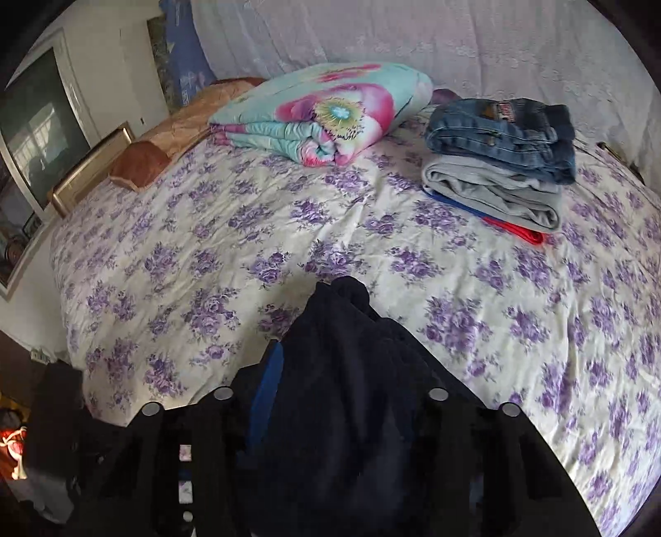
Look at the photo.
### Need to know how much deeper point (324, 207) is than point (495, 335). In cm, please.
around 12.4 cm

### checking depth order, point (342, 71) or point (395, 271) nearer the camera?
point (395, 271)

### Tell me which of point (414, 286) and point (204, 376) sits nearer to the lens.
point (204, 376)

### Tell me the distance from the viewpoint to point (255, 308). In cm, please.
around 28.1 cm

